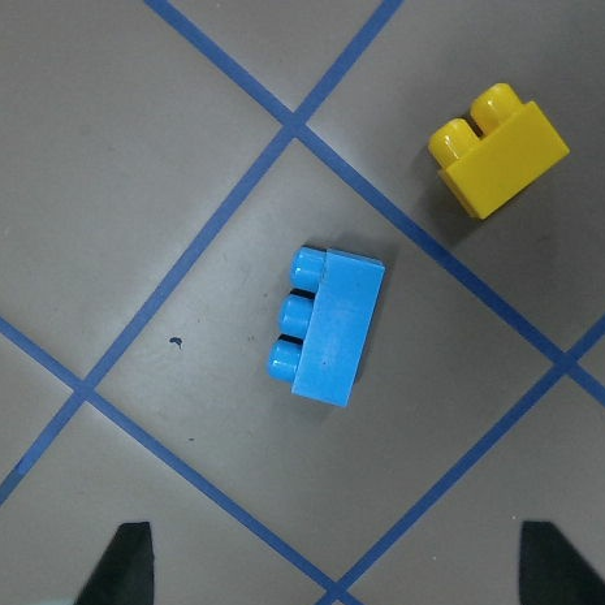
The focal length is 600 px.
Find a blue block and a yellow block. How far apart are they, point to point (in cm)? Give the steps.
Blue block: pixel (329, 319), depth ≈ 38.2 cm
Yellow block: pixel (485, 169), depth ≈ 35.7 cm
Gap across the image ≈ 12.7 cm
Depth gap = 38.2 - 35.7 = 2.5 cm
Distance = sqrt(gap across the image^2 + depth gap^2) = sqrt(12.7^2 + 2.5^2) = 12.9 cm
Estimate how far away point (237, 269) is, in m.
0.411
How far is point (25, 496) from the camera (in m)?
0.457
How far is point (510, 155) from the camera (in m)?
0.354
